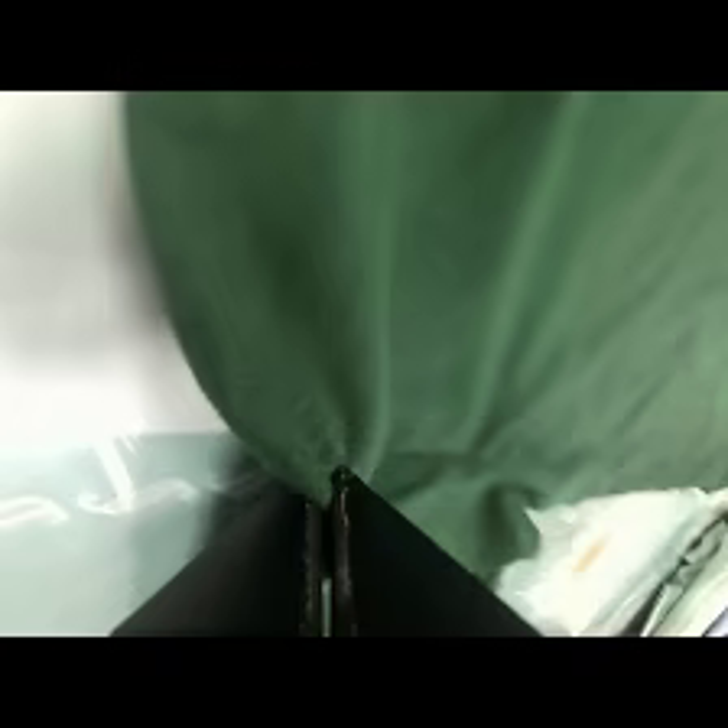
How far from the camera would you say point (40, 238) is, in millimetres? 136
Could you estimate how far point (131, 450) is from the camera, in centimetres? 17.9
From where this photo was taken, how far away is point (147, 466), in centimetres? 18.5
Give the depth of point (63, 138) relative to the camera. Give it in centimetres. 12.8
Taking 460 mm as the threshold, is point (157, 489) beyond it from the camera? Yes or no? no
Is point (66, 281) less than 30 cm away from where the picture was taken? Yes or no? yes
